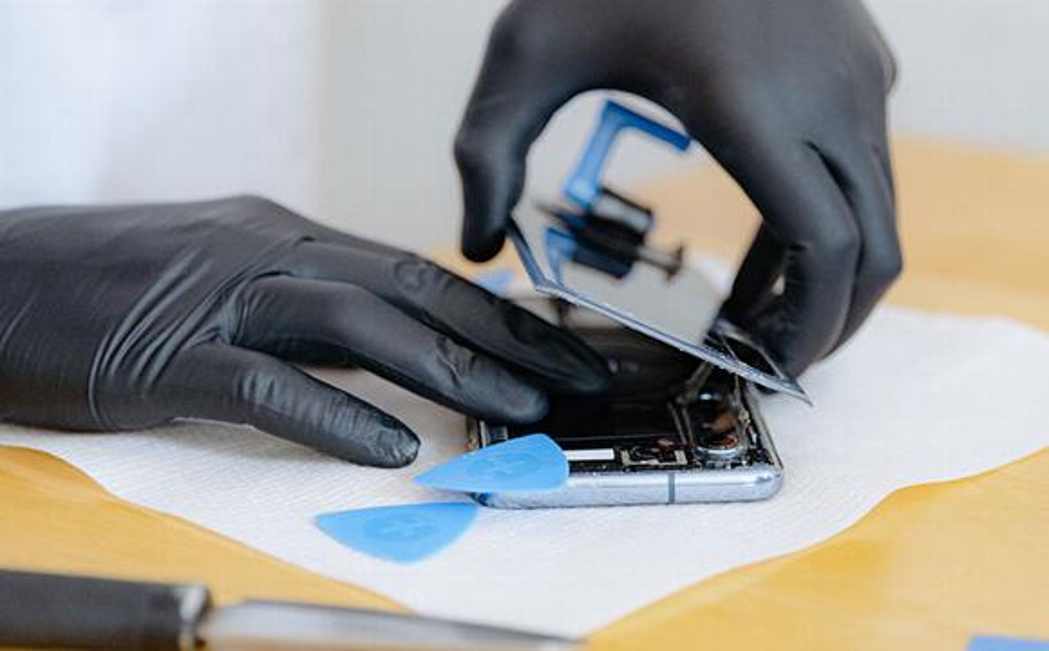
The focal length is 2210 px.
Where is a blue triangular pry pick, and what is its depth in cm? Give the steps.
Pixel: (400, 528)
Opposite edges: (324, 532), (472, 521)
Size in pixels = sqrt((472 - 324)**2 + (532 - 521)**2) = 148 px
Real size ~ 3.4 cm
Depth = focal length * real size / size in pixels = 2210 * 3.4 / 148 = 50.8 cm
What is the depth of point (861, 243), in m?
0.575
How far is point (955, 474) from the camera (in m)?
0.540
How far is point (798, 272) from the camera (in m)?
0.570
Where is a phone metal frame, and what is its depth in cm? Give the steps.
Pixel: (648, 480)
Opposite edges: (474, 494), (782, 472)
Size in pixels = sqrt((782 - 474)**2 + (494 - 472)**2) = 309 px
Real size ~ 7.1 cm
Depth = focal length * real size / size in pixels = 2210 * 7.1 / 309 = 50.8 cm
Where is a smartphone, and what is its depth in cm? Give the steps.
Pixel: (648, 425)
Opposite edges: (471, 422), (771, 440)
Size in pixels = sqrt((771 - 471)**2 + (440 - 422)**2) = 301 px
Real size ~ 7.3 cm
Depth = focal length * real size / size in pixels = 2210 * 7.3 / 301 = 53.6 cm
